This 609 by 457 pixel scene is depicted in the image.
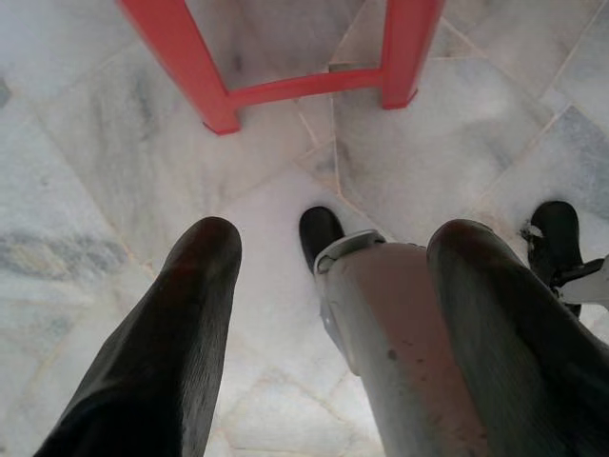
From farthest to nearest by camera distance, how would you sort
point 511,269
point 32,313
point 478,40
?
point 32,313 → point 478,40 → point 511,269

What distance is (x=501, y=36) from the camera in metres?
0.60

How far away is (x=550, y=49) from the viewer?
23.52 inches

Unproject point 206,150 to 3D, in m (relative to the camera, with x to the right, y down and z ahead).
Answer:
(-0.165, -0.129, 0.627)

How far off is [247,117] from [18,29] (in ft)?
1.36

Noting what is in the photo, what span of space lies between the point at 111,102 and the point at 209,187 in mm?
217

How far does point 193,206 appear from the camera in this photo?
2.080ft

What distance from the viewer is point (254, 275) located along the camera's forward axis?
636 mm

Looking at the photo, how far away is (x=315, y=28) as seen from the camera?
606 mm

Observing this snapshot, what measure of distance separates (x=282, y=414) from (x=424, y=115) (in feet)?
1.80

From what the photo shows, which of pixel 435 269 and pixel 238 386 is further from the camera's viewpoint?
pixel 238 386

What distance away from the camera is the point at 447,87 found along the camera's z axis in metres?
0.61

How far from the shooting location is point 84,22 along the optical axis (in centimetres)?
62.6

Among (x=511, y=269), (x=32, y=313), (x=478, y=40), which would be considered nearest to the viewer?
(x=511, y=269)

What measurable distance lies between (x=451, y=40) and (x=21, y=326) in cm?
87.1

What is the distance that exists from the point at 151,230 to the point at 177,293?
62.1 centimetres

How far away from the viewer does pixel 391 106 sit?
596mm

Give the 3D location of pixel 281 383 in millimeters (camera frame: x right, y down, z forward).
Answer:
(-44, 259, 645)

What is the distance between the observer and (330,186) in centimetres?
62.2

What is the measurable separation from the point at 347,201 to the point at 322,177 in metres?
0.06

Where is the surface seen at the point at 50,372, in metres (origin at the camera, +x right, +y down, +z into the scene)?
(-0.452, 0.252, 0.670)

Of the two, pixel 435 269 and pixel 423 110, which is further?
pixel 423 110
